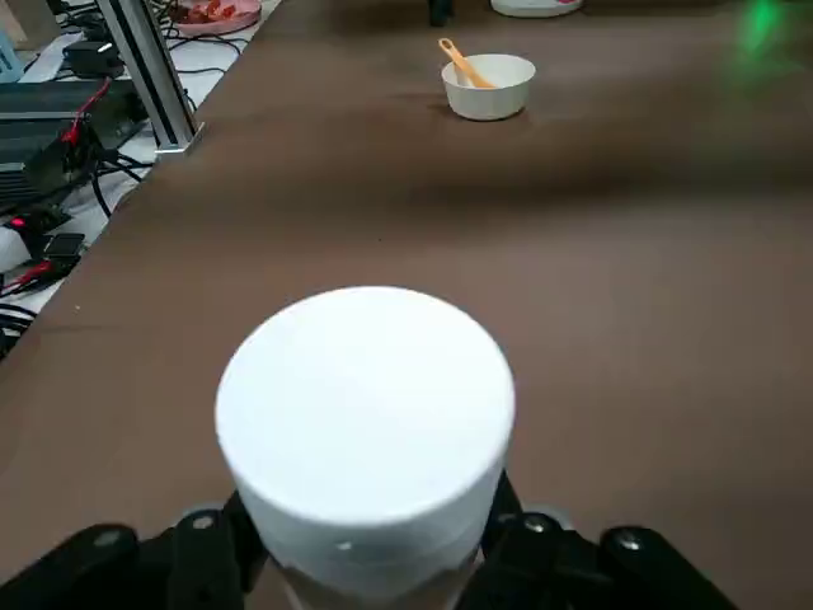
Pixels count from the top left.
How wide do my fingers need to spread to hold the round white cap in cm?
About 5.5 cm.

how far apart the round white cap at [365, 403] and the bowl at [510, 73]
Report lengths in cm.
About 67.1 cm.

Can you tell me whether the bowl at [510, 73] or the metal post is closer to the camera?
The metal post.

